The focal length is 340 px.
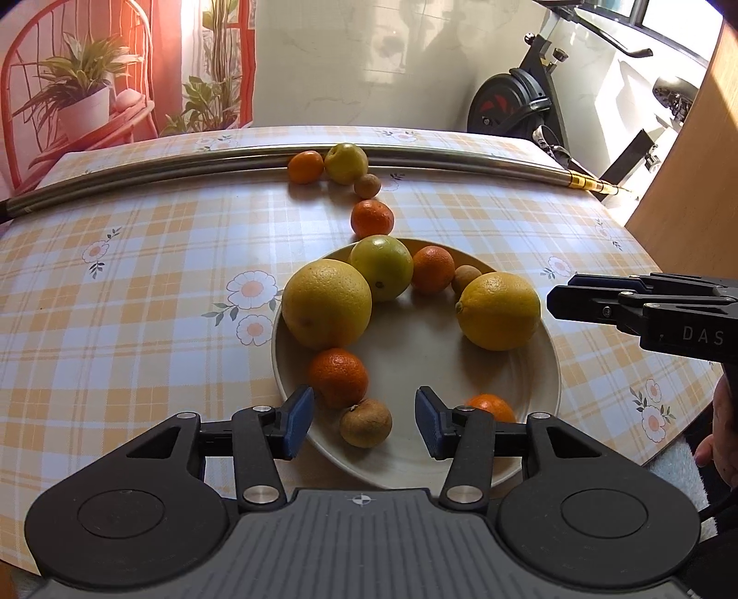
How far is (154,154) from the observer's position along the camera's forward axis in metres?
0.378

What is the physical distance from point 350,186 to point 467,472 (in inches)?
13.59

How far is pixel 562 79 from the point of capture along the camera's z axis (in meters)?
0.999

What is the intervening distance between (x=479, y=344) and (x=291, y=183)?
0.851ft

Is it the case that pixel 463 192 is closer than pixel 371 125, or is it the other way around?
pixel 463 192

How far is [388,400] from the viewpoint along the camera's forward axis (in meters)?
0.210

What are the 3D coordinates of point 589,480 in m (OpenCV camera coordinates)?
(0.047, 0.035, 0.054)

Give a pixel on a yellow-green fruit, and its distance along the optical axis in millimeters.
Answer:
[346,162], 333 millimeters

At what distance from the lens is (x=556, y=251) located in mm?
350

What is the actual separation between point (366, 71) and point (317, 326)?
1426 millimetres

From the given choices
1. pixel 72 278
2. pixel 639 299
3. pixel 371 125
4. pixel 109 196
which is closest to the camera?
pixel 639 299

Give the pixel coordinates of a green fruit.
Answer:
[382, 267]

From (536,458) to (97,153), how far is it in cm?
62.9

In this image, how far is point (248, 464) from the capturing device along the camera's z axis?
0.069m

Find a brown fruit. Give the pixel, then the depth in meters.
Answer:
(366, 422), 0.175 meters

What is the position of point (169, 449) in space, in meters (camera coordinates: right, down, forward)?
(-0.052, 0.037, 0.077)

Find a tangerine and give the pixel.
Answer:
(491, 407)

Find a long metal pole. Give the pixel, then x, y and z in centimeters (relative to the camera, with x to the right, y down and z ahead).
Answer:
(184, 164), at (-20.1, -16.6, 32.4)

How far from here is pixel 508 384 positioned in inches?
8.92

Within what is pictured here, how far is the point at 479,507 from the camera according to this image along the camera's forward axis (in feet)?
0.184

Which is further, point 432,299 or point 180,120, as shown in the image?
point 180,120

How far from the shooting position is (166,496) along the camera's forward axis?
53 mm

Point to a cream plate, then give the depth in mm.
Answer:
[425, 349], 237 mm
